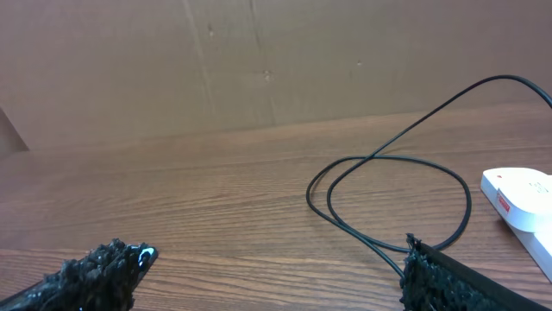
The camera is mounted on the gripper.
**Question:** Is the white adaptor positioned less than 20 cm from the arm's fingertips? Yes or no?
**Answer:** No

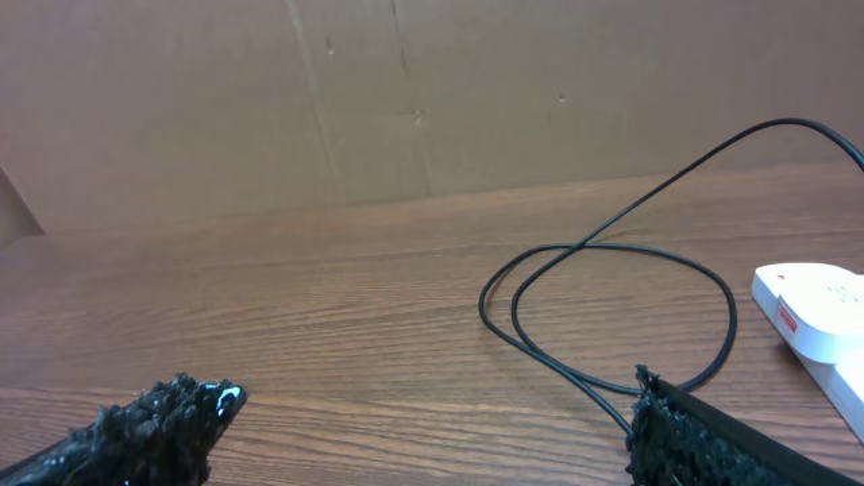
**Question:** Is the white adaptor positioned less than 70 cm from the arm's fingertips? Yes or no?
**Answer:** Yes

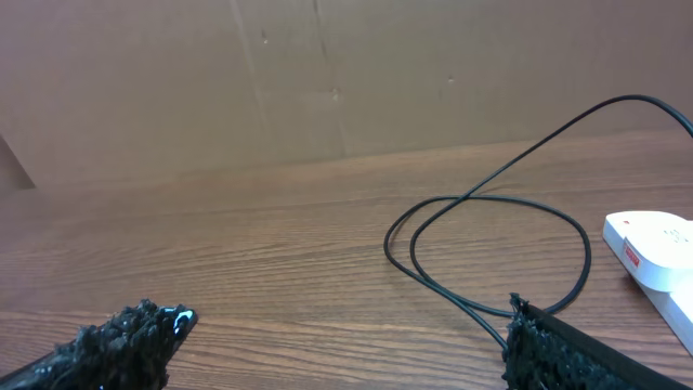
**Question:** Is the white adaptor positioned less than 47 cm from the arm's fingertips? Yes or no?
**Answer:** Yes

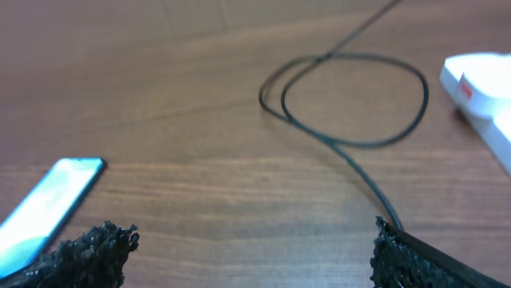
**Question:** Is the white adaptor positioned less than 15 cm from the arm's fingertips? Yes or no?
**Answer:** No

